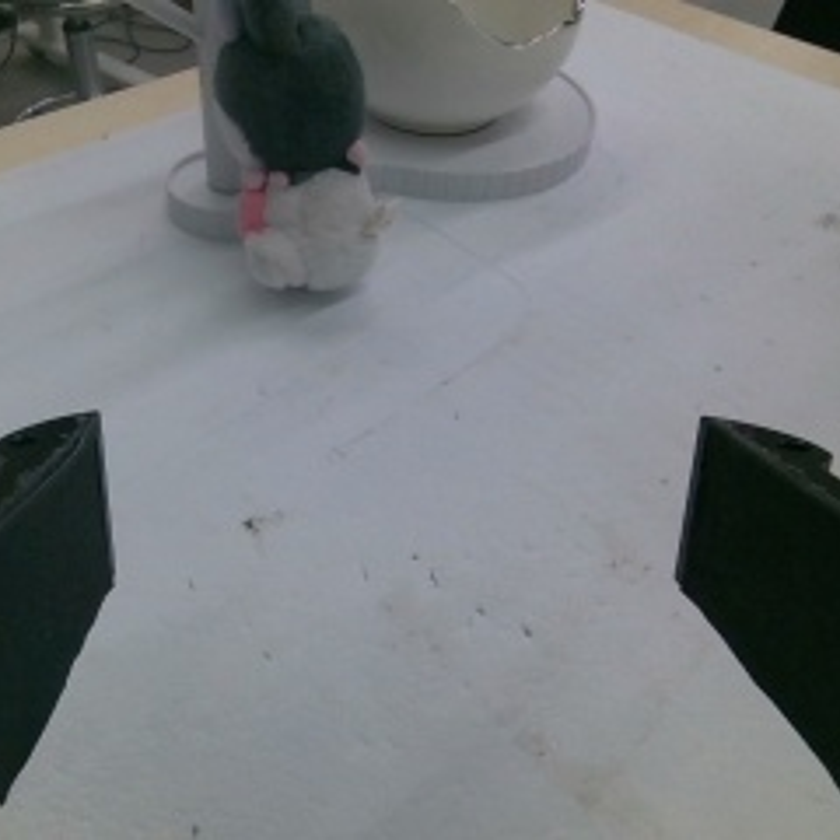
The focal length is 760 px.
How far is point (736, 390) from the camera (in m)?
0.291
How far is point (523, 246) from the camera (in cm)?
35.0
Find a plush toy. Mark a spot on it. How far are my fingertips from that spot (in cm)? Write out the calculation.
Where the fingertips would meet: pixel (387, 470), depth ~ 11.4 cm
Plush toy: pixel (288, 75), depth ~ 26.1 cm
Forward = object depth - fingertip depth = 26.1 - 11.4 = 14.7 cm
Right of the fingertips ~ -2.1 cm
Down from the fingertips ~ -12.6 cm
Total distance = sqrt(forward**2 + right**2 + down**2) = sqrt(14.7**2 + (-2.1)**2 + (-12.6)**2) = 19.5 cm
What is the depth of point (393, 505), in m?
0.248
